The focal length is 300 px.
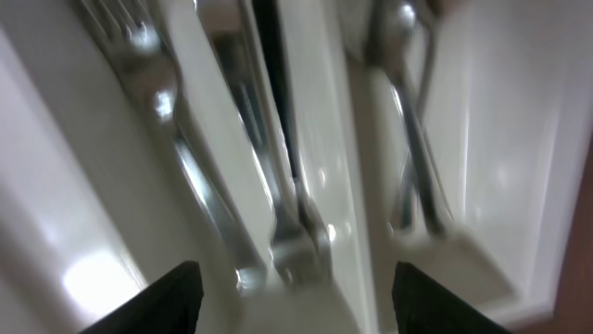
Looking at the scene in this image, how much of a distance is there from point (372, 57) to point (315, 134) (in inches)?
1.93

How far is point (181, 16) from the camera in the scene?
0.136 meters

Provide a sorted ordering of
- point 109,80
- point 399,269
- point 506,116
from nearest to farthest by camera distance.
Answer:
point 399,269 → point 109,80 → point 506,116

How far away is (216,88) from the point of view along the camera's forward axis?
0.497ft

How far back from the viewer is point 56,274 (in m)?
0.172

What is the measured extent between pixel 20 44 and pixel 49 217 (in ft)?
0.332

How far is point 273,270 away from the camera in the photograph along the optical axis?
200mm

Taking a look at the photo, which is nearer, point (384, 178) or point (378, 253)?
point (384, 178)

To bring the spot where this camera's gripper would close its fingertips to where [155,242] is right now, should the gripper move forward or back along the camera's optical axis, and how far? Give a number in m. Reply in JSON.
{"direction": "forward", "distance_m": 0.056}

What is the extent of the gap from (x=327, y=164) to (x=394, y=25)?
0.258ft

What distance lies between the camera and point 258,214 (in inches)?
7.20

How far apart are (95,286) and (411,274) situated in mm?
186

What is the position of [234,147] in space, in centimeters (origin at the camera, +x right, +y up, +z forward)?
(-3.2, 1.0, 16.5)

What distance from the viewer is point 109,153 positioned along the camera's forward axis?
0.130 meters

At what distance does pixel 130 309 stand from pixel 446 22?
184 millimetres

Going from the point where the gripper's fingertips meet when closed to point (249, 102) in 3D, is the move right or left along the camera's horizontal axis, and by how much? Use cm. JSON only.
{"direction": "left", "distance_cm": 2.3}

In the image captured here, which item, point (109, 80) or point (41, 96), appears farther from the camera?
point (109, 80)

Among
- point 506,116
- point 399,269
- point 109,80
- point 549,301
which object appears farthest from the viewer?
point 549,301

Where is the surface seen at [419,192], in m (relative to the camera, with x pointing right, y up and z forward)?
(0.083, -0.018, 0.198)

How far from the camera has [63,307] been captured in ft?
0.592

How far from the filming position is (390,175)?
18.9 centimetres

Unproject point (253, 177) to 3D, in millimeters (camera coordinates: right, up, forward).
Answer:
(-23, -7, 173)

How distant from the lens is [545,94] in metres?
0.136

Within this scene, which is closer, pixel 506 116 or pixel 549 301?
pixel 506 116

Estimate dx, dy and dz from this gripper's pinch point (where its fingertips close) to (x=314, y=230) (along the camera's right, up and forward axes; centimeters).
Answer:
(1.3, -0.5, 9.3)

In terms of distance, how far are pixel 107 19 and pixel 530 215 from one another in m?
0.231

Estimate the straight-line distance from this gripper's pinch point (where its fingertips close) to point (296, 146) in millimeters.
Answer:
86
